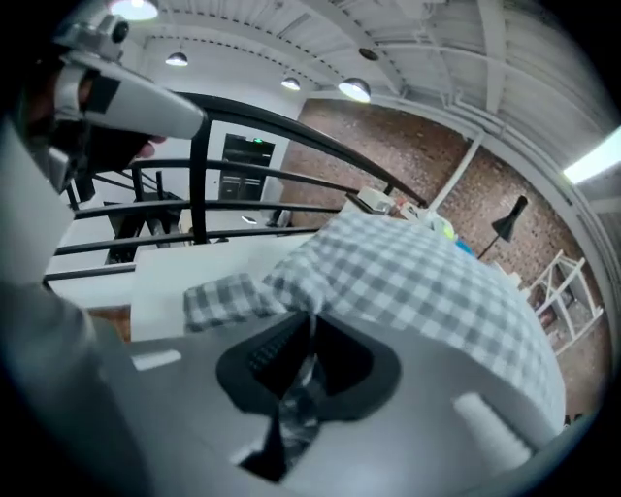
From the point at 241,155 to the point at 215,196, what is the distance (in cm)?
193.8

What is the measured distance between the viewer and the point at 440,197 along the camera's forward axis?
1875mm

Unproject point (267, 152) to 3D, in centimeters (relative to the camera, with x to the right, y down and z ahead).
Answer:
(-179.2, -363.2, 529.5)

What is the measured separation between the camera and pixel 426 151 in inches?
78.71

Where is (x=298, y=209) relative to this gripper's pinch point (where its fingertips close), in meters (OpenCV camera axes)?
(-0.071, -0.251, 0.756)

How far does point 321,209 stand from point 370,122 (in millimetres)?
3400

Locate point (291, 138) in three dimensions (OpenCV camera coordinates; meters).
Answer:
(-0.082, -0.428, 0.528)

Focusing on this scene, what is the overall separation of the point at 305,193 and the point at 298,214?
2.513 feet

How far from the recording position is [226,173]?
4.996 m

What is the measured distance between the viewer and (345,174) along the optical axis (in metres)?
3.468

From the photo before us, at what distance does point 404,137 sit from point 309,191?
3.092 m

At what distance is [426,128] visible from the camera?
188.3 centimetres

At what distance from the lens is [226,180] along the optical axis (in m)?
5.141

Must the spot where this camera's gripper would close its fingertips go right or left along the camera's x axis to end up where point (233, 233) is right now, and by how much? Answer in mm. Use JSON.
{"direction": "left", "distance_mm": 413}

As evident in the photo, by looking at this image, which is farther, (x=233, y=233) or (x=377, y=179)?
(x=377, y=179)

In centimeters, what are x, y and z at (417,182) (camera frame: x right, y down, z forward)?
(194.1, -108.3, 223.0)

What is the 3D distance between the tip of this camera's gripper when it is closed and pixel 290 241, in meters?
0.193

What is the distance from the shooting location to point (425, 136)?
76.21 inches

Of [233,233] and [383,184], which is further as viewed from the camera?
[383,184]

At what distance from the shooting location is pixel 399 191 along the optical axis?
2521mm

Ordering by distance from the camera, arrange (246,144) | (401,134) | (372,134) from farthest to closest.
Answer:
(246,144)
(372,134)
(401,134)

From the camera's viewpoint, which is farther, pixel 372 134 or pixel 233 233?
pixel 372 134

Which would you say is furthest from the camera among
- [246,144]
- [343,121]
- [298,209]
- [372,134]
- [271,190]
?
[271,190]

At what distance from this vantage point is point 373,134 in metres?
2.756

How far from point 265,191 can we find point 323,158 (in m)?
3.290

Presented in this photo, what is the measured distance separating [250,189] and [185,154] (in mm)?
2890
